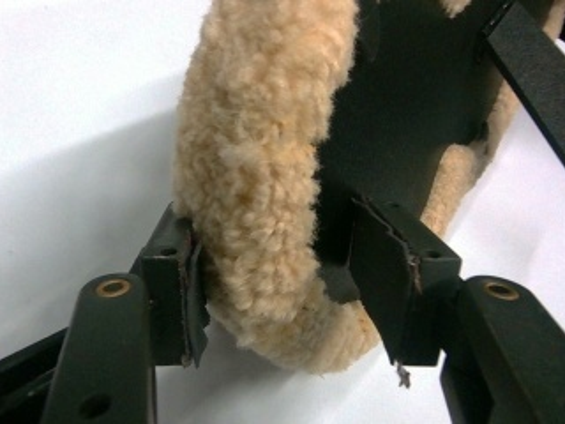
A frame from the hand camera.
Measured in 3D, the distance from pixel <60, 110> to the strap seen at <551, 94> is 8 in.
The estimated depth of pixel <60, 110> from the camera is 6 in.
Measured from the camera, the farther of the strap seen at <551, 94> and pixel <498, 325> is the strap seen at <551, 94>.
